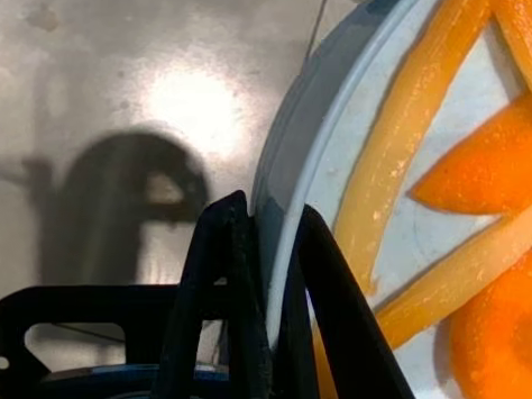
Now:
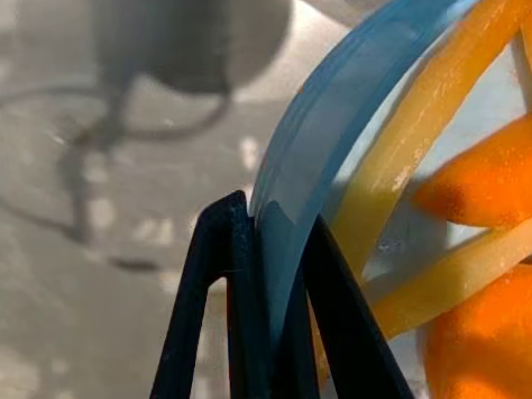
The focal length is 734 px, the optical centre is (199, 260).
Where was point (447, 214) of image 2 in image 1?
moved
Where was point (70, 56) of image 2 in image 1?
out of view
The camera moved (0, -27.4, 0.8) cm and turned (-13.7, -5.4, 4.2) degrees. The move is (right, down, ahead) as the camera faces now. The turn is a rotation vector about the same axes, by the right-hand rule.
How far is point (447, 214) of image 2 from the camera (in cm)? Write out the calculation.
In image 1: it moved, so can't triangulate
Estimated depth: about 14.1 cm
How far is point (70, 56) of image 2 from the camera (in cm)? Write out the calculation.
In image 1: out of view, so can't triangulate
Estimated depth: about 60.8 cm
